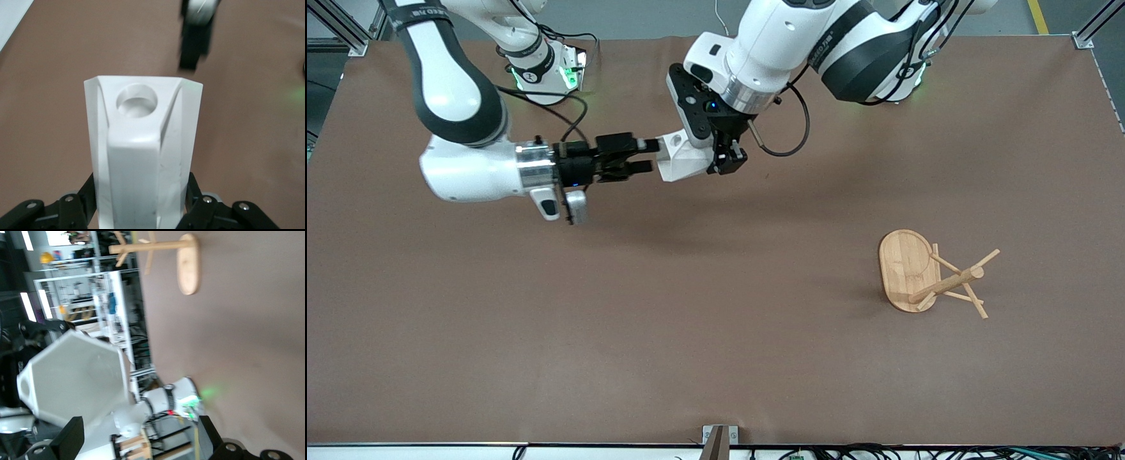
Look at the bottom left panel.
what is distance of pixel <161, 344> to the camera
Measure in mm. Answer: 1322 mm.
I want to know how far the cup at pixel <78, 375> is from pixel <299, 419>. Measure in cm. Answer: 50.1 cm.
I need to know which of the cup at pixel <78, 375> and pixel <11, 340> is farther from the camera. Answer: Pixel <11, 340>.
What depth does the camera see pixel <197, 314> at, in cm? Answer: 79.5 cm.
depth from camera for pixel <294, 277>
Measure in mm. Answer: 393 mm.
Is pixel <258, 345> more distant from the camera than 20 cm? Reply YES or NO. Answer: YES.
